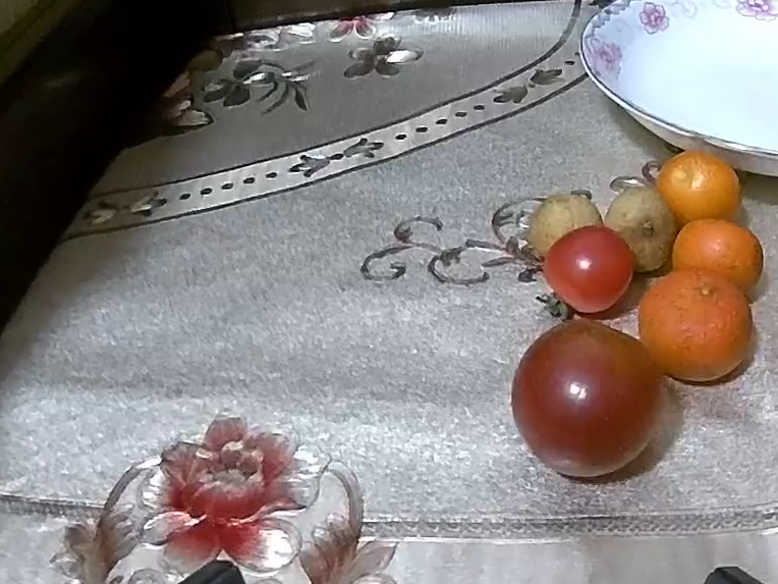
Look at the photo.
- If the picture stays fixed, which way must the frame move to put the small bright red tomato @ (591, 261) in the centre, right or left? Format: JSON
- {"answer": "right"}
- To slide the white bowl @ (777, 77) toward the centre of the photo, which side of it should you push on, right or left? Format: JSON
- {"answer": "right"}
